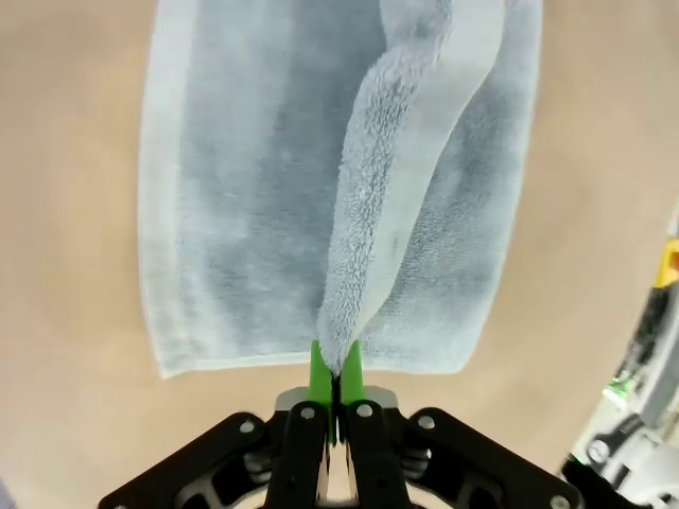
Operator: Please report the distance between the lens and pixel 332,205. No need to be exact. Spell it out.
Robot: Seven inches
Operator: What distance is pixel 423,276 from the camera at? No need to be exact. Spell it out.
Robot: Eight inches
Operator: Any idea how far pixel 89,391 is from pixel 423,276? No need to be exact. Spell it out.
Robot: Eight inches
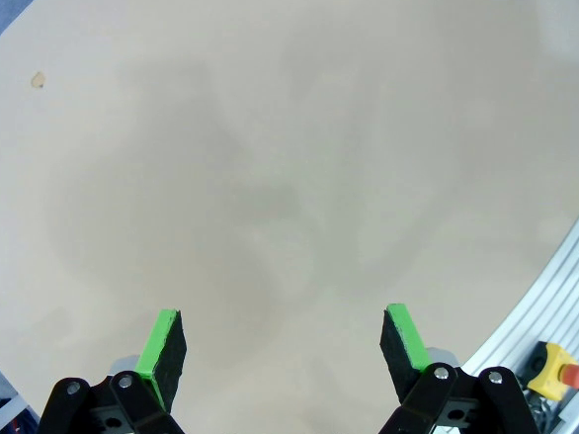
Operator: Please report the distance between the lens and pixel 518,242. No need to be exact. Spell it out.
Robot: Twelve inches
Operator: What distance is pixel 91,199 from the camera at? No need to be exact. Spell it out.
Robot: Eleven inches
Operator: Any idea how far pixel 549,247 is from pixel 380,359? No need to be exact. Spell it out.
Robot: Nine inches
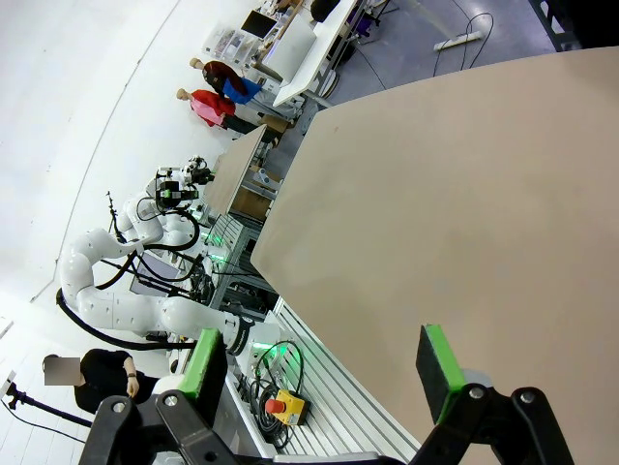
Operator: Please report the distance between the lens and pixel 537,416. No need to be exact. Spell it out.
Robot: Three inches
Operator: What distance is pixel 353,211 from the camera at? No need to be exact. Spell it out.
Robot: Thirty inches
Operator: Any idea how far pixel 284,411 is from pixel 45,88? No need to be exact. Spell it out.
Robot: Two hundred eleven inches
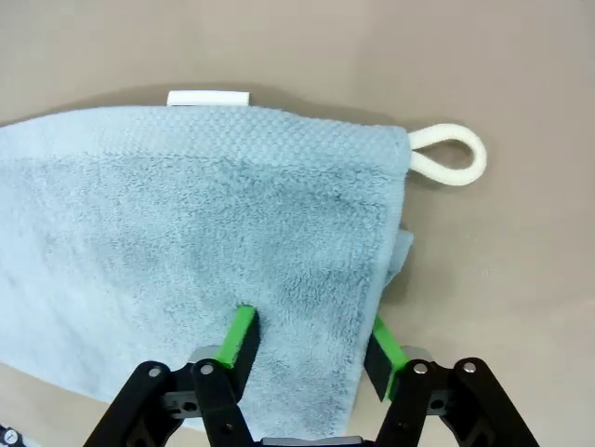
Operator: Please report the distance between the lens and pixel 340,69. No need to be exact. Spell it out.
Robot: Four inches
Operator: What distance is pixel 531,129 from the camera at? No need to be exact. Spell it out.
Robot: Four inches
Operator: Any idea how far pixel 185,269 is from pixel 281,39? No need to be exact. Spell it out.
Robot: Four inches
